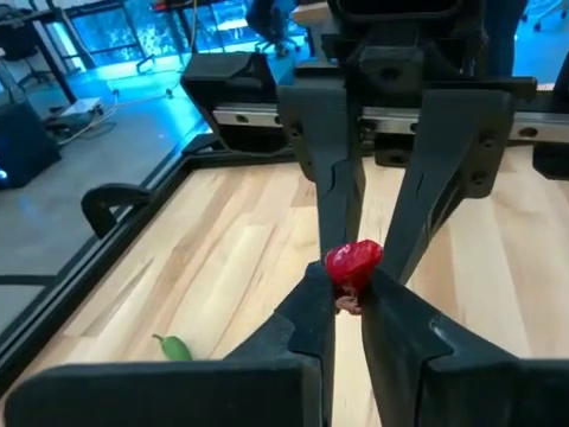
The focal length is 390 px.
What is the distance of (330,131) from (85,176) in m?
3.09

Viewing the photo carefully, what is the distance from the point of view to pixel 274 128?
197mm

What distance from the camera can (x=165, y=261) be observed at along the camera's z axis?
422mm

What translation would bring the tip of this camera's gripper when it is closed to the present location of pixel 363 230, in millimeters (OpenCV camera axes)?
(62, -3, 275)

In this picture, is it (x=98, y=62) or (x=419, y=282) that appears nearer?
(x=419, y=282)

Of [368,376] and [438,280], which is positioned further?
[438,280]

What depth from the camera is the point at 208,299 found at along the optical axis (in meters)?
0.36

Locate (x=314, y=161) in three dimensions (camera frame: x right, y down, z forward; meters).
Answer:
(0.012, -0.019, 0.144)

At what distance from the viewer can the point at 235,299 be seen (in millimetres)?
351

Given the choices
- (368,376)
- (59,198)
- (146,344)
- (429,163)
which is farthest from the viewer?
(59,198)

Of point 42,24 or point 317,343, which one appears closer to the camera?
point 317,343

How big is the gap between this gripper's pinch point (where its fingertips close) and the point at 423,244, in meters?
0.04

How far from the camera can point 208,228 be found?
45.4 centimetres

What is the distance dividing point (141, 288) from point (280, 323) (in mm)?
358

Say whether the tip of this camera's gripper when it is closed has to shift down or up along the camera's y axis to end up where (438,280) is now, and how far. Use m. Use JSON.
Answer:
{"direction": "down", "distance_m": 0.036}

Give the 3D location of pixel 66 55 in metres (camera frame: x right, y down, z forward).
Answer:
(-2.353, -1.719, 4.334)

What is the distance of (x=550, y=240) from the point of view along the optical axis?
0.31 meters

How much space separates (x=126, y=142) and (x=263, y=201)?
3083 millimetres

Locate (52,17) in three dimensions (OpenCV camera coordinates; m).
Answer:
(-2.138, -1.817, 3.706)

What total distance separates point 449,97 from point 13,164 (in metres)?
3.44

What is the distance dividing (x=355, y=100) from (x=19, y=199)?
3217 mm

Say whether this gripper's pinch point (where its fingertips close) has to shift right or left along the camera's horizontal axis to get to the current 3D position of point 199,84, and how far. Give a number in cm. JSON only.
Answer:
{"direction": "left", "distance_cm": 5.3}

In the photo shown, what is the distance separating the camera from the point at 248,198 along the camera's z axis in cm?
48.5

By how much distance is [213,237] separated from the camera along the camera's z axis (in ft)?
1.43

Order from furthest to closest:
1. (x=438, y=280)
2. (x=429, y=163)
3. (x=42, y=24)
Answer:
(x=42, y=24), (x=438, y=280), (x=429, y=163)

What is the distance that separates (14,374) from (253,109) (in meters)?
0.33

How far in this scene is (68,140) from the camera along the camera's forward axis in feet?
11.55
